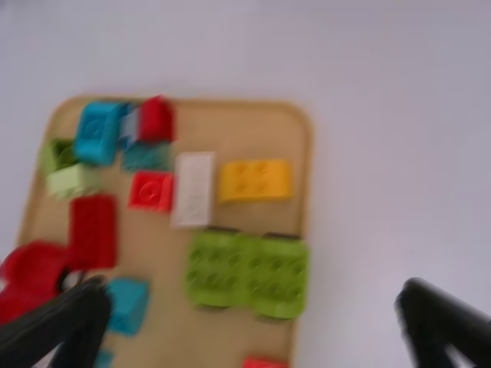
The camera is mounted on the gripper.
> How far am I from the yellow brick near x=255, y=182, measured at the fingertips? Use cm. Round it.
That's about 15 cm.
